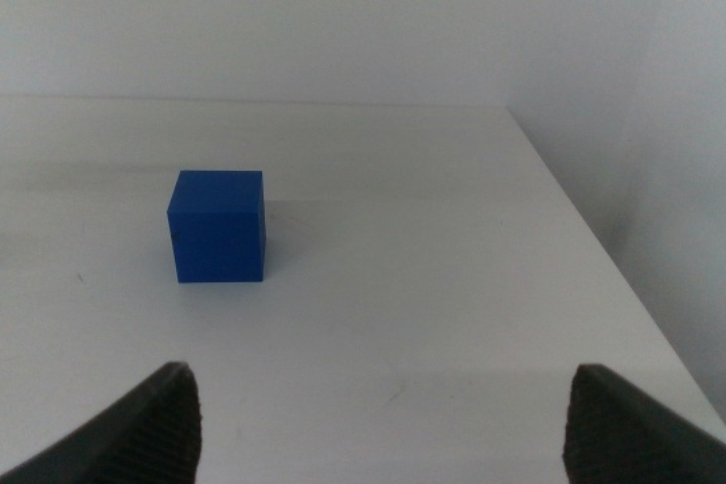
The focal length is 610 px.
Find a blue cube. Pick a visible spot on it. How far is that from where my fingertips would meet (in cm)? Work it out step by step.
Where the fingertips would meet: at (389, 402), depth ≈ 11.9 cm
Blue cube: at (215, 213), depth ≈ 35.3 cm
Ahead = object depth - fingertip depth = 35.3 - 11.9 = 23.4 cm
Right of the fingertips ≈ -8.7 cm
Down from the fingertips ≈ -4.8 cm
Distance = sqrt(ahead^2 + right^2 + down^2) = sqrt(23.4^2 + (-8.7)^2 + (-4.8)^2) = 25.4 cm
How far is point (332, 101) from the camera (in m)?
0.64
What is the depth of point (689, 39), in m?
0.57
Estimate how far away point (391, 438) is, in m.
0.29
